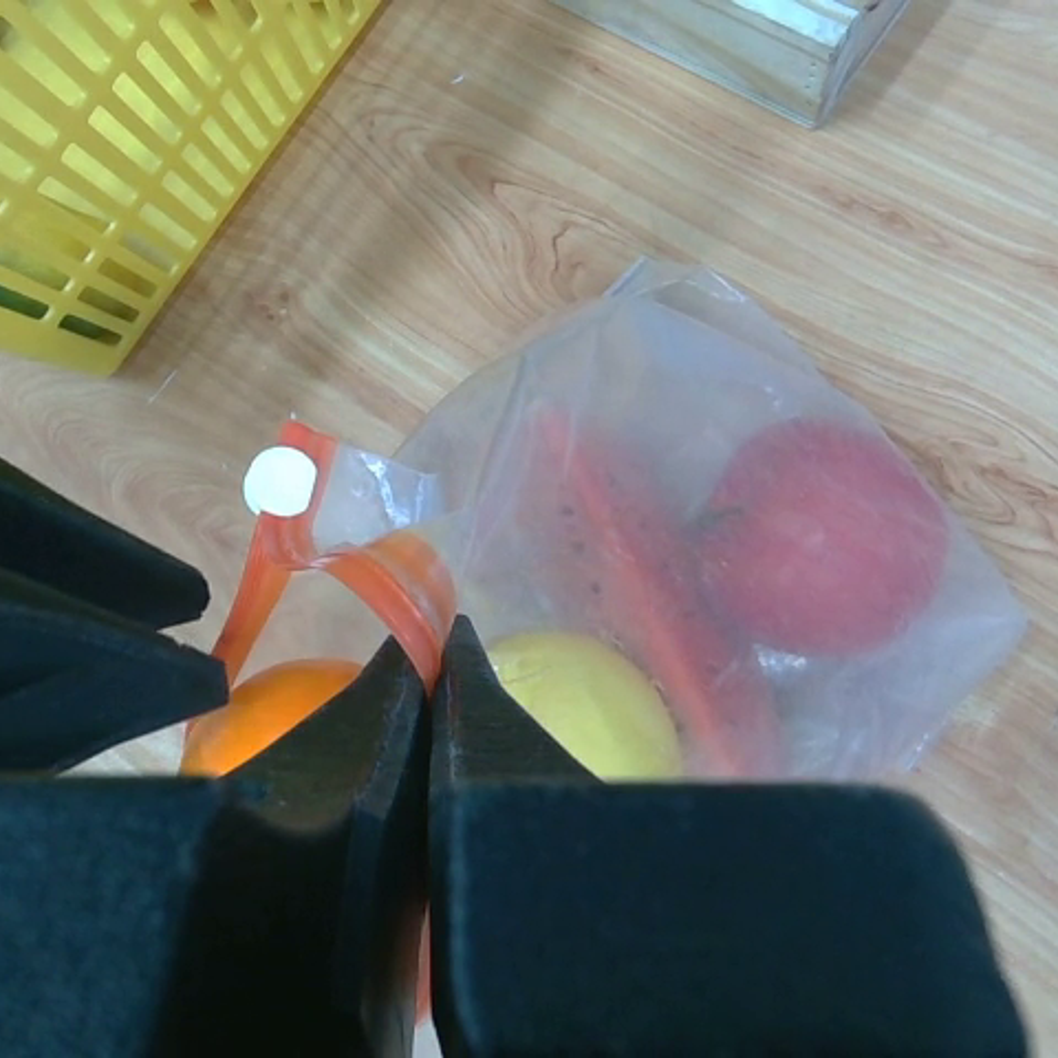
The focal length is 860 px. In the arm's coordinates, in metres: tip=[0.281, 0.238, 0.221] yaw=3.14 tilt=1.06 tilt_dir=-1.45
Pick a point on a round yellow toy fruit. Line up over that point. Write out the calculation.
Round yellow toy fruit: pixel (571, 682)
Where the gripper would land: (566, 661)
Gap right in the image ≈ 0.002 m
Gap up in the image ≈ -0.008 m
Image right, in the arm's axes = (cos(yaw), sin(yaw)) = (cos(3.14), sin(3.14)) = (-1.000, 0.002)
Image up, in the arm's axes = (-sin(yaw), cos(yaw)) = (-0.002, -1.000)
Move = gap right × image right + gap up × image up = 0.002 × (-1.000, 0.002) + (-0.008) × (-0.002, -1.000) = (-0.002, 0.008) m
Target = tip + move = (0.281, 0.238) + (-0.002, 0.008) = (0.279, 0.246) m
Length of the move = √((-0.002)² + 0.008²) = 0.008 m
Already lined up (within 0.02 m)? 0.008 < 0.02, so yes
